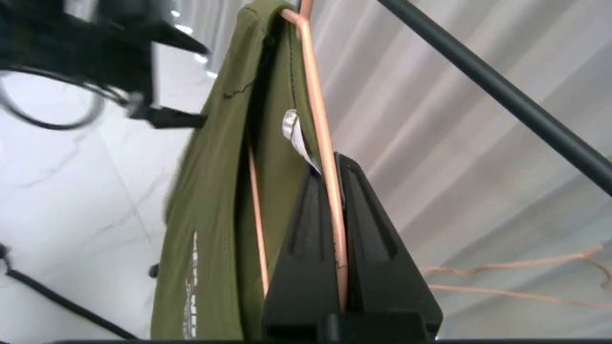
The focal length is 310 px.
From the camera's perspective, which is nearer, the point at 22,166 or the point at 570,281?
the point at 570,281

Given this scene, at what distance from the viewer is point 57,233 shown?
107.6cm

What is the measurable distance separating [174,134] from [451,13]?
4.376ft

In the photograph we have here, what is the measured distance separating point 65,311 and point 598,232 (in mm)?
1590

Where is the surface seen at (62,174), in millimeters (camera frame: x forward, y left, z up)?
(1224, 956, -18)

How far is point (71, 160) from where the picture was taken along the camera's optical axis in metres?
1.283

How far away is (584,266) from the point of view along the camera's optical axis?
0.910 metres

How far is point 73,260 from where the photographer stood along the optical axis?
104.6 centimetres

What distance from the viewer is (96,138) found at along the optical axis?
141.3 cm

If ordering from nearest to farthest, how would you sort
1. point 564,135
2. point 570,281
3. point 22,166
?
point 564,135
point 570,281
point 22,166

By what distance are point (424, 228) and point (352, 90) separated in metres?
0.664

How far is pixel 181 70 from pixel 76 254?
4.174 feet

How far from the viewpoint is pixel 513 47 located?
2.987 feet

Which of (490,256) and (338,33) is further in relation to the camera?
(338,33)

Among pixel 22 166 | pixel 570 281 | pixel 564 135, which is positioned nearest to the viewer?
pixel 564 135

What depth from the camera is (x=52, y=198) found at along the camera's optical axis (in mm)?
1145

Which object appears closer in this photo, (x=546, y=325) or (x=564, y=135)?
(x=564, y=135)

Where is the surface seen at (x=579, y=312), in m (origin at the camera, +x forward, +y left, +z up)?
(0.961, -0.869, -0.451)

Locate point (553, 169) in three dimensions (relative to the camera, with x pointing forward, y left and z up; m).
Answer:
(0.897, -0.733, 0.001)

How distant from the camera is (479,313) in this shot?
3.910 ft

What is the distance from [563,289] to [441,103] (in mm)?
715

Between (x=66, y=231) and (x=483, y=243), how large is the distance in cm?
148.8

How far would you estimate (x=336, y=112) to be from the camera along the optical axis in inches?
57.66
